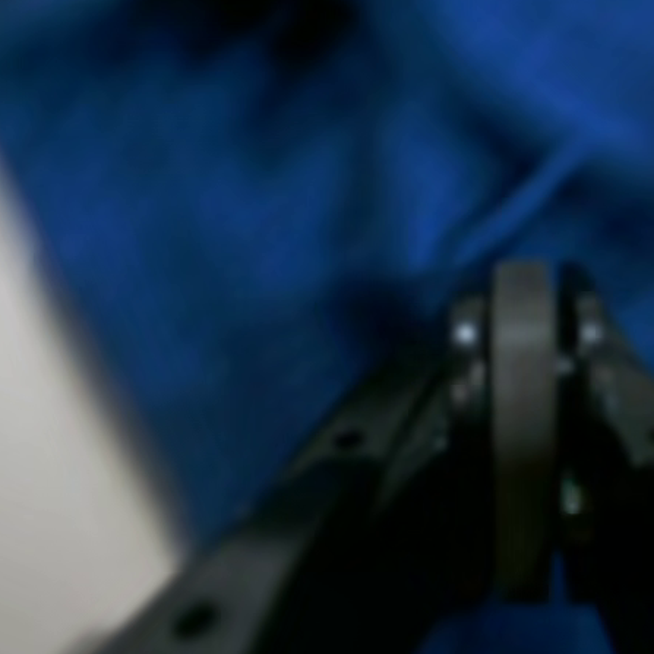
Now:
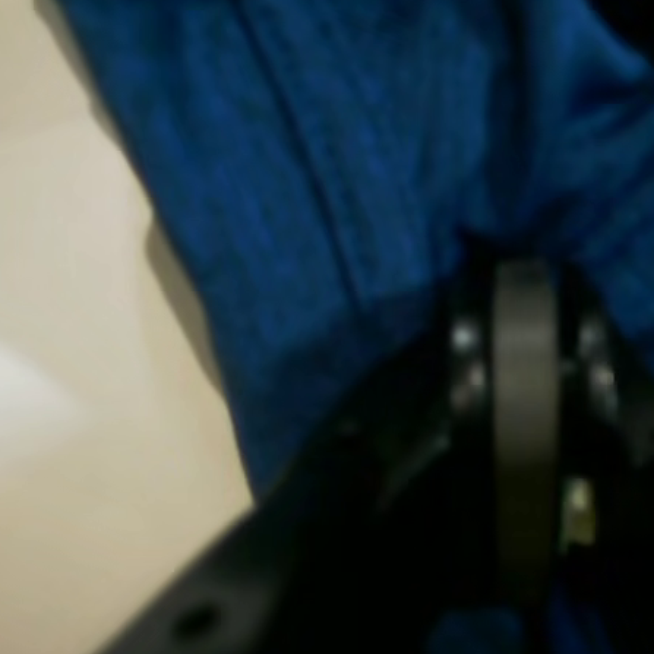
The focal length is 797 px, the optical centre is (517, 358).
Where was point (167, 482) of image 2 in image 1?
[37, 576]
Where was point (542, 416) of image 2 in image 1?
moved
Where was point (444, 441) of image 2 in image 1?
on the gripper
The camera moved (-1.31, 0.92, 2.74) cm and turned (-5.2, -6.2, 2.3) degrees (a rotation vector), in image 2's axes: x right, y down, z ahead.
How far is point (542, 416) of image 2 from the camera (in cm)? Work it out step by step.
In image 1: it moved, so can't triangulate
Estimated depth ≈ 9.6 cm
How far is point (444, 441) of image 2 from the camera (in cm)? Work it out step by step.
In image 1: it moves with the camera, so can't triangulate
Estimated depth ≈ 9.2 cm
